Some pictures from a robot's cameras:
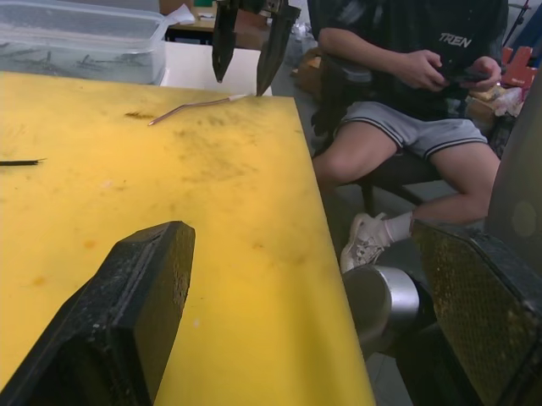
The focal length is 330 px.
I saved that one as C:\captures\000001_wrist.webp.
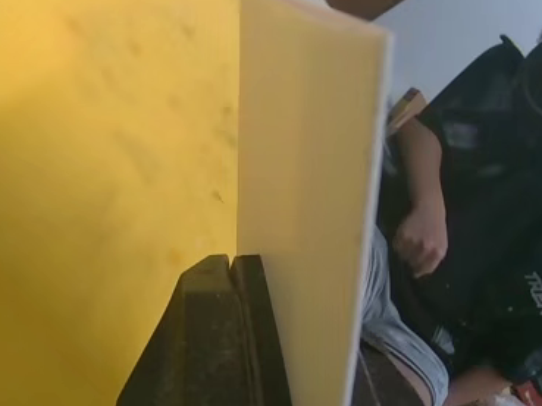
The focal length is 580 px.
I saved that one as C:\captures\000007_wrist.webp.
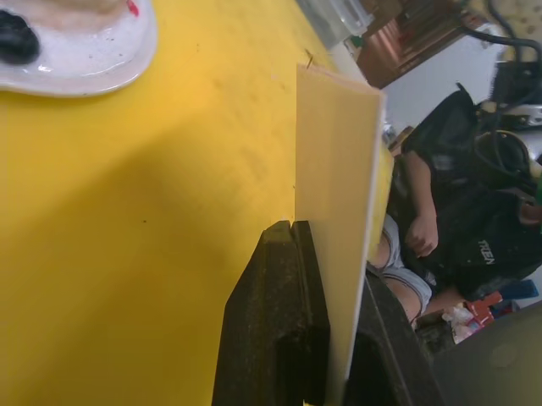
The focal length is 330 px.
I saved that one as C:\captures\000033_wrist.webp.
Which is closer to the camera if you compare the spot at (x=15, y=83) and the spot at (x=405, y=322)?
spot at (x=405, y=322)

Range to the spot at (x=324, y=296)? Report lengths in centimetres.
6.1

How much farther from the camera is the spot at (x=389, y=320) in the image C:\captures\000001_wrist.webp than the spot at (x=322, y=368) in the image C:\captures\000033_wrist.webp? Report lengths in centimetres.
27.8

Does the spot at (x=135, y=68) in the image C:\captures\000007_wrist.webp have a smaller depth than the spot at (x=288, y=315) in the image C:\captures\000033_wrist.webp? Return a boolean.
false

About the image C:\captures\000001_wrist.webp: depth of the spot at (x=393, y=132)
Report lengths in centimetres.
92.7

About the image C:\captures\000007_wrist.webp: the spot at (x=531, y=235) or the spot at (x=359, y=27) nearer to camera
spot at (x=359, y=27)

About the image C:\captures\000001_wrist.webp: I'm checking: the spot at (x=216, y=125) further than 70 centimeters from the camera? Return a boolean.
false

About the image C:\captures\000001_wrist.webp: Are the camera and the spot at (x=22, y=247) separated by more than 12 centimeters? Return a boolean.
true

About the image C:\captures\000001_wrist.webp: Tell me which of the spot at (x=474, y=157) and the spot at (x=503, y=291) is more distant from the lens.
spot at (x=474, y=157)

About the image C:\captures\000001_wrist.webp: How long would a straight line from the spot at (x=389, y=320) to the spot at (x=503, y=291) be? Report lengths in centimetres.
30.3

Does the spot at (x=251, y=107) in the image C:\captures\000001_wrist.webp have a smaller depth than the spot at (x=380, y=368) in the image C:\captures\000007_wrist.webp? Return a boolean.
false

